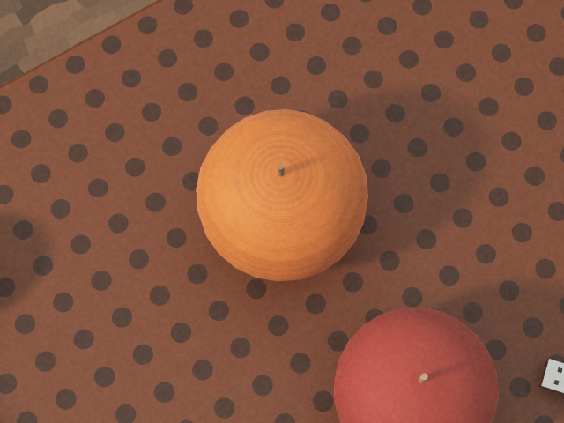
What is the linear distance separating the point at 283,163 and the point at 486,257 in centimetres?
10.9

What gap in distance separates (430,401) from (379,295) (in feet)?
0.260

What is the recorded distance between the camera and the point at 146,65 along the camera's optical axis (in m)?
0.595

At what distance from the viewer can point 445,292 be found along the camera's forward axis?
22.35 inches

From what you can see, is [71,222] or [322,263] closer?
[322,263]

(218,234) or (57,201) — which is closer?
(218,234)

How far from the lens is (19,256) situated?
0.574 meters

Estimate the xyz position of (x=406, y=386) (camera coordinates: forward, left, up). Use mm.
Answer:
(499, -46, -65)

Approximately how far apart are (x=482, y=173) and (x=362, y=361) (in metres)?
0.117

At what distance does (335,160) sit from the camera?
52.2cm

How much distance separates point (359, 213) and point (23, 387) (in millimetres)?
159

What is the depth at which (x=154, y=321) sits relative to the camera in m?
0.566

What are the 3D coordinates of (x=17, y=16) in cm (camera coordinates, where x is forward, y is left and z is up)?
(141.9, 28.0, 20.6)

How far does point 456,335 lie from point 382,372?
1.29 inches

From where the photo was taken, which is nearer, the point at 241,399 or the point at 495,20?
the point at 241,399

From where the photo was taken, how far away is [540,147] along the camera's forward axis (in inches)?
22.95

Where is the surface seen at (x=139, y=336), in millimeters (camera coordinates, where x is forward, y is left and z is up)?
(565, 60, -52)

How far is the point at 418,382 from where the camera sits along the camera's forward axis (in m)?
0.499

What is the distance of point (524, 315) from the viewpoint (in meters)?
0.565

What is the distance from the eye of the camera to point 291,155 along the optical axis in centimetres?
51.7

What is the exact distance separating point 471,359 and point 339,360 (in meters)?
0.052
